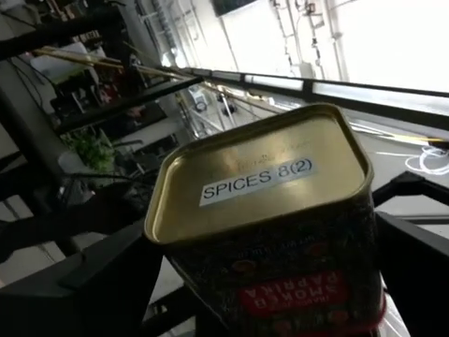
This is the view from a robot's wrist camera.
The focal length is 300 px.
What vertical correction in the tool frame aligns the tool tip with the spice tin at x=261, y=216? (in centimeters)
up: 1.5 cm
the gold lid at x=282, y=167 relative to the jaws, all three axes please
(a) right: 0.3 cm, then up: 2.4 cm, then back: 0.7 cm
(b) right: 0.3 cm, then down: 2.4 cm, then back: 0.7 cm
a
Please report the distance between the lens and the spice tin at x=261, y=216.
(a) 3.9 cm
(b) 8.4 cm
b
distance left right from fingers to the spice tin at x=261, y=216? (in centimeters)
left: 0.4 cm
